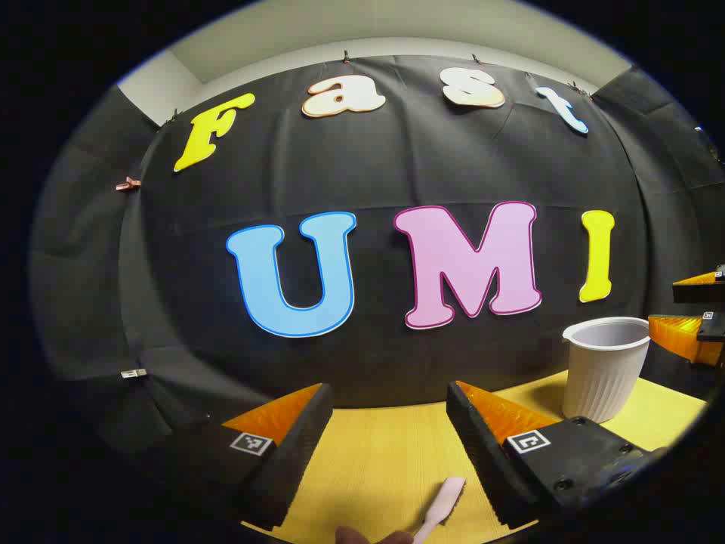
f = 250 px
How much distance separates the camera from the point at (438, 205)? 463 mm
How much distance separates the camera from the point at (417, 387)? 542 mm
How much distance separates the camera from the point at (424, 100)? 434 mm
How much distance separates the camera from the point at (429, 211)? 465 mm
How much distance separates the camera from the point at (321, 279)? 505 mm
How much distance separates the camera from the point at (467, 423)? 85 mm
